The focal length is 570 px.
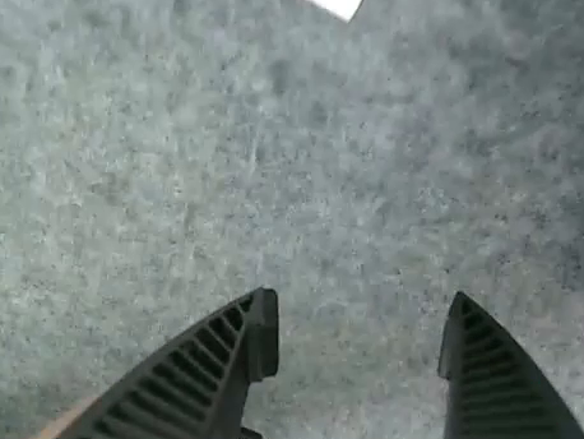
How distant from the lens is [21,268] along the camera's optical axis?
0.230m

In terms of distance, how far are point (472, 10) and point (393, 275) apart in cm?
9.9

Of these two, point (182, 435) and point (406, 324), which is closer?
point (182, 435)

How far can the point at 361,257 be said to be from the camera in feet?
0.717

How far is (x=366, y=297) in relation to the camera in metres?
0.226

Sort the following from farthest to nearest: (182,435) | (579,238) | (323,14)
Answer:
(579,238)
(323,14)
(182,435)

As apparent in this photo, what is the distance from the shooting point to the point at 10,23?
0.189 meters

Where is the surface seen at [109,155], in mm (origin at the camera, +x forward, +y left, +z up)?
(207, 65, 23)

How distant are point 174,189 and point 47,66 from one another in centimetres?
5.7

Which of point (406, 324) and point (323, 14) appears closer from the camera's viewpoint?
point (323, 14)

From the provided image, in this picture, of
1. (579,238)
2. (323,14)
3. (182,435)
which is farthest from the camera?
(579,238)

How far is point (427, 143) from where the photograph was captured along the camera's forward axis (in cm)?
19.8

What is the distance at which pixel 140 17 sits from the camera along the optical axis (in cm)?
18.5

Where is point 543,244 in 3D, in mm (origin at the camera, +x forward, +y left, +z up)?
(212, -94, -9)

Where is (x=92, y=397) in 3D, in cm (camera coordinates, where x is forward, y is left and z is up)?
(25.7, 8.7, -7.8)

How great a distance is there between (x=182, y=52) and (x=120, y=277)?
9.2cm

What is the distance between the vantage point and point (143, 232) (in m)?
0.220

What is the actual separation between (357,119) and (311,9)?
0.039 m

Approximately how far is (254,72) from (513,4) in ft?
0.277

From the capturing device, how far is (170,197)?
0.212m

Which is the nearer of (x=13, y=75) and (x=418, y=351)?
(x=13, y=75)

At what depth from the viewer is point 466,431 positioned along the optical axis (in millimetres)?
87

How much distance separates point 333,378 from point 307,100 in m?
0.120
